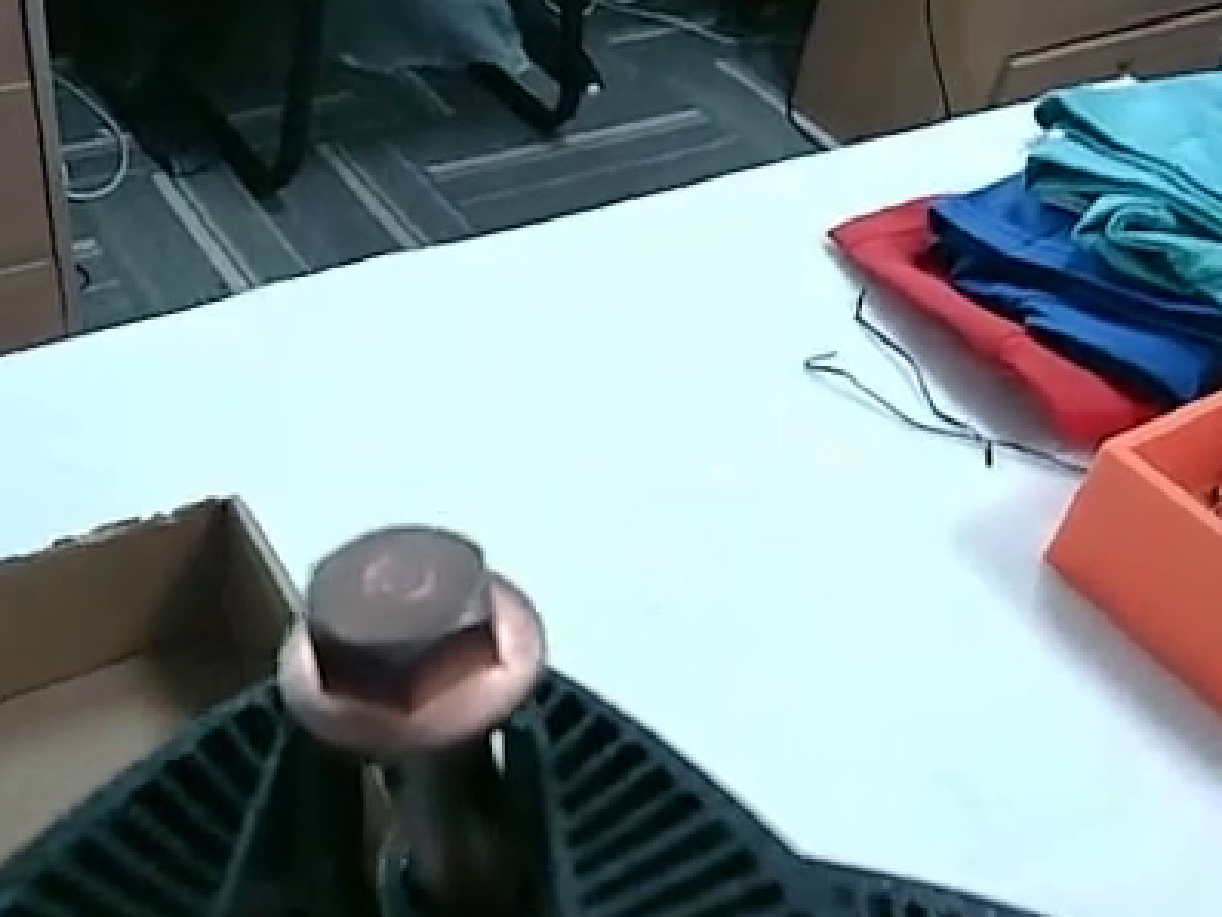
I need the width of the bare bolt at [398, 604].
1.5 centimeters.

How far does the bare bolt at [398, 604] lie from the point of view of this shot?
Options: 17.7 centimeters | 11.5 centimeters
11.5 centimeters

